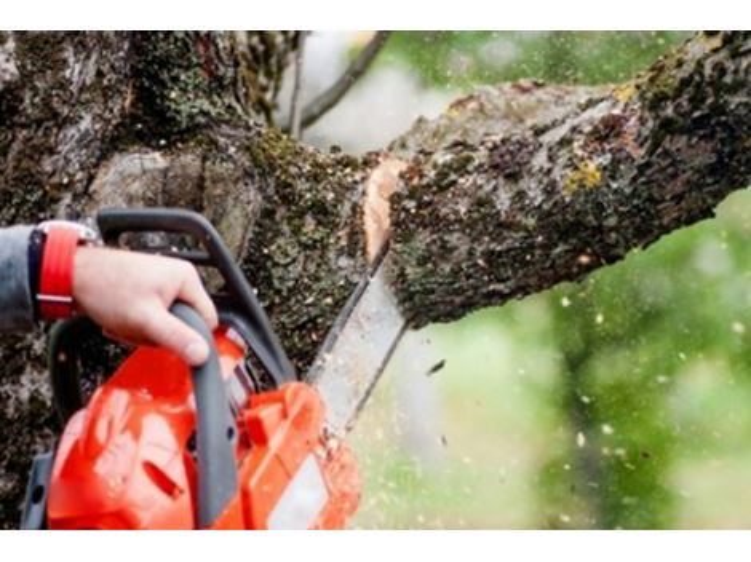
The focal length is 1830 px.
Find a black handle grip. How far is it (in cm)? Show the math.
Location: (211, 428)
Endpoints: (192, 308), (219, 514)
Span in the image = √((219 − 192)² + (514 − 308)²) = 208 px
Real span ≈ 14.4 cm
Depth = focal length × real span / span in the image = 1830 × 14.4 / 208 = 126.7 cm
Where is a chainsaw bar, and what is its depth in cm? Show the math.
Location: (357, 348)
Endpoints: (328, 430), (385, 249)
Span in the image = √((385 − 328)² + (430 − 249)²) = 190 px
Real span ≈ 18.5 cm
Depth = focal length × real span / span in the image = 1830 × 18.5 / 190 = 178.2 cm
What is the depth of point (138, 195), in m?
1.75
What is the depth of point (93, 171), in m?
1.72
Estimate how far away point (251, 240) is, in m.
1.77
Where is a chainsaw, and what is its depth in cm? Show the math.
Location: (210, 411)
Endpoints: (31, 471), (401, 334)
Span in the image = √((401 − 31)² + (471 − 334)²) = 395 px
Real span ≈ 28.4 cm
Depth = focal length × real span / span in the image = 1830 × 28.4 / 395 = 131.6 cm
